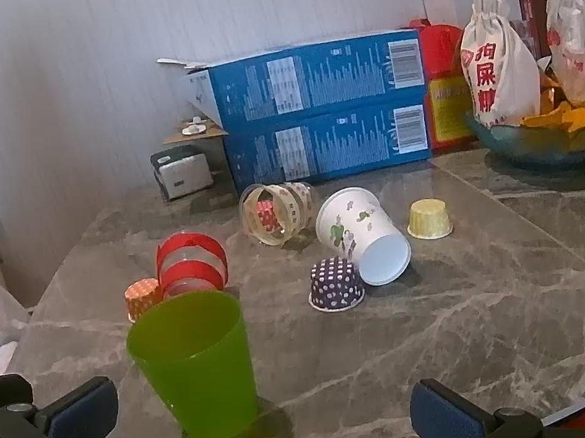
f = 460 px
Answer: to be horizontally centred in the photo, the yellow cup @ (429, 219) moves left.
The side of the image the yellow cup @ (429, 219) must move toward to reach the purple dotted cup @ (334, 284) is the left.
